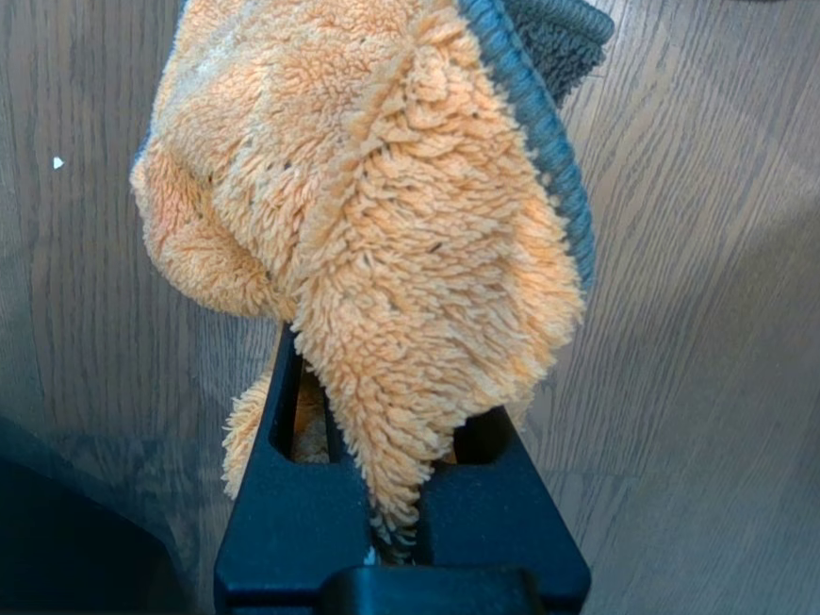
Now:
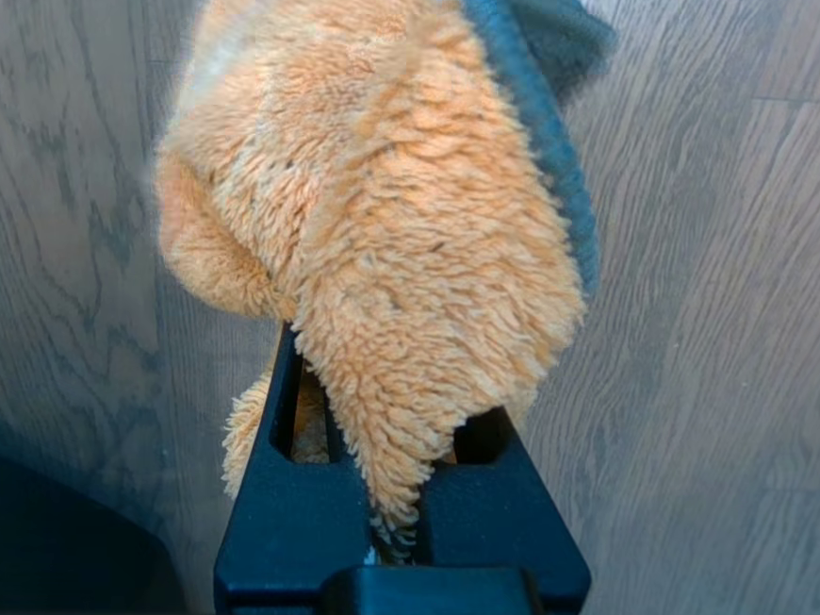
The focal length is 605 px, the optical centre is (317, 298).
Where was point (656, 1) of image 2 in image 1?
out of view
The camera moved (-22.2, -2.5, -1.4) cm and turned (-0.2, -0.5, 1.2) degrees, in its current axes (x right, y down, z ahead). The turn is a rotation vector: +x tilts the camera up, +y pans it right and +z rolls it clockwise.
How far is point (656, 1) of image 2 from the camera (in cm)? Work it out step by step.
Match in image 1: out of view, so can't triangulate
Estimated depth ≈ 35.6 cm
